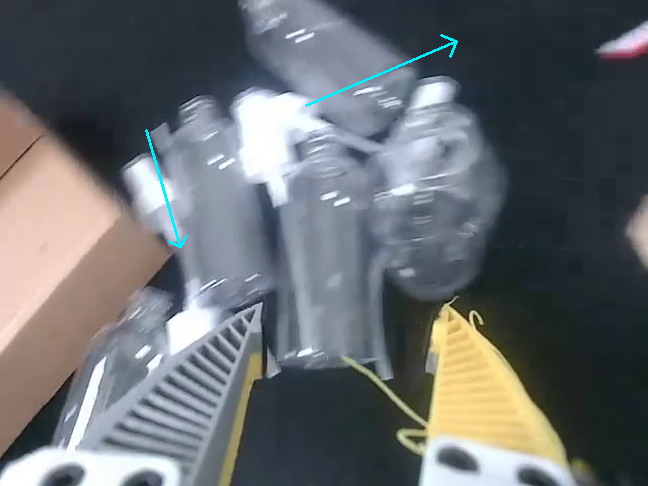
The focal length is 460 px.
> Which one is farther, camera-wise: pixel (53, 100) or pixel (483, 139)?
pixel (53, 100)
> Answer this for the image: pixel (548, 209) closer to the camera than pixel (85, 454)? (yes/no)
no
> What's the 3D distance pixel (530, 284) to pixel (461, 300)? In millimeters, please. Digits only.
30
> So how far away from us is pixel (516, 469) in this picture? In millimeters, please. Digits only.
72
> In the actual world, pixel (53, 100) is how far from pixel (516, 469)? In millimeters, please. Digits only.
403
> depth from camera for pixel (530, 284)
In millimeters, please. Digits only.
204
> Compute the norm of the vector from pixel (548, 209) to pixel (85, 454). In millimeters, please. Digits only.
206
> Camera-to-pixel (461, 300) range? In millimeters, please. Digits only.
211
